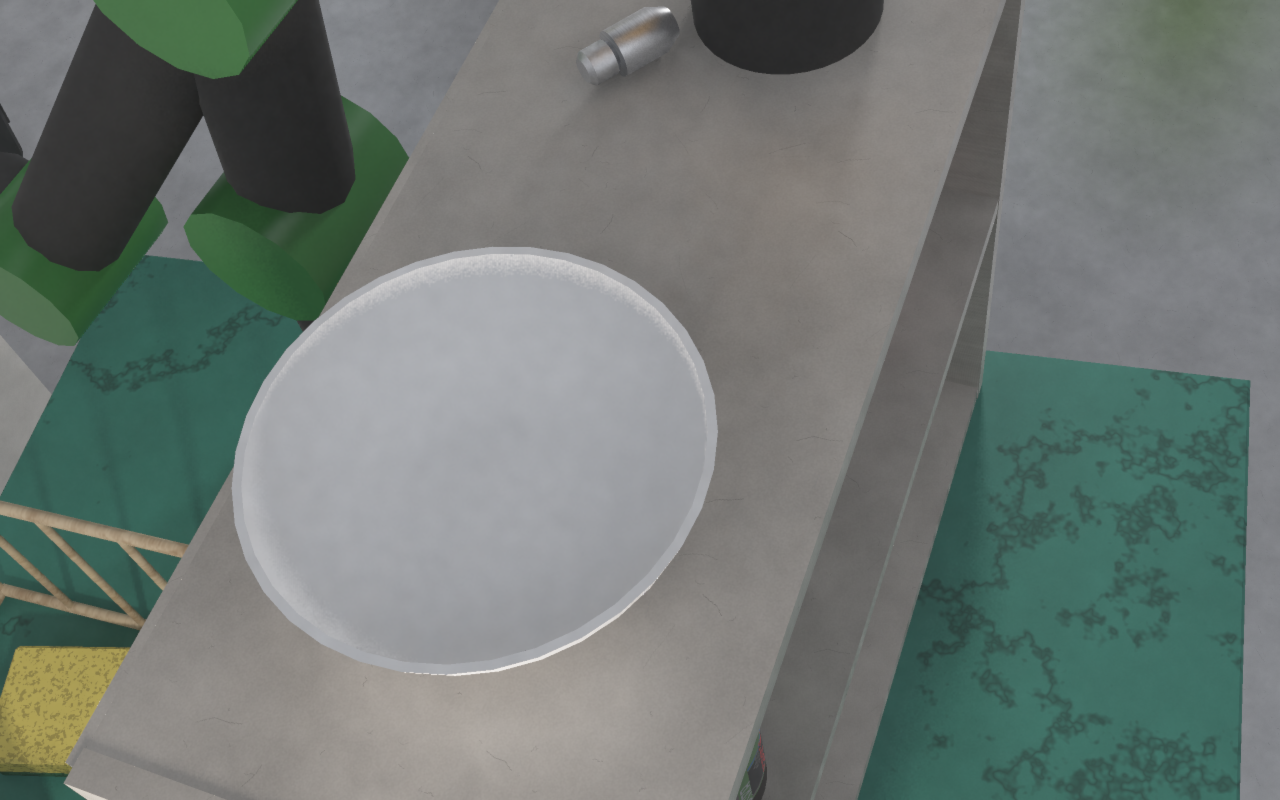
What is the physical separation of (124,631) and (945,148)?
600 mm

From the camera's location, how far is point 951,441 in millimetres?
877

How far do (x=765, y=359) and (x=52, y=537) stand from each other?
466 mm

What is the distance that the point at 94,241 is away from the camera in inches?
32.93

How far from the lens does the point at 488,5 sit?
7.517 feet

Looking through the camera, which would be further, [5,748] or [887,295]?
[5,748]

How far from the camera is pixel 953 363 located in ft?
2.891

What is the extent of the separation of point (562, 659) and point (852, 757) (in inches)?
14.75

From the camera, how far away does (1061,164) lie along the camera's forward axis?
1976mm

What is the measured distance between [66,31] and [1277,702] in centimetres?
202.1

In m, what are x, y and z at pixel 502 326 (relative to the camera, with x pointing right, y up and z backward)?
(-0.046, 0.025, -0.498)

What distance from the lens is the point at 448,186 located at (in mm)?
562

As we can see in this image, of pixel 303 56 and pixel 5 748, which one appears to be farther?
pixel 5 748

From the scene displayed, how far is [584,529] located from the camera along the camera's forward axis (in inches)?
18.51

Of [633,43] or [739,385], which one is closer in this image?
[739,385]

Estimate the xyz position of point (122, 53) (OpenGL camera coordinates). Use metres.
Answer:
(-0.237, 0.158, -0.676)

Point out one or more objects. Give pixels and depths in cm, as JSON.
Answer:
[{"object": "plug", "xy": [628, 45], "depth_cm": 56.5}]

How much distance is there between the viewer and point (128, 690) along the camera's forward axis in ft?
1.527
